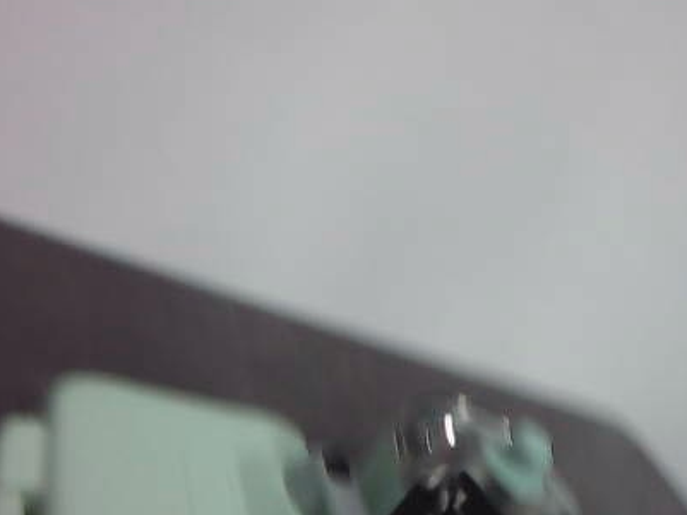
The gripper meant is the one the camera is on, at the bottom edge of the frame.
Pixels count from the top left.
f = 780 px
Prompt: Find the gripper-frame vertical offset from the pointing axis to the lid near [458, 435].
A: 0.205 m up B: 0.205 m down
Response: B

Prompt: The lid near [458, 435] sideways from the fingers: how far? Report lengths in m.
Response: 0.009 m right

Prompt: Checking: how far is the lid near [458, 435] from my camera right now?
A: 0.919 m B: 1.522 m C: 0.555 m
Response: C

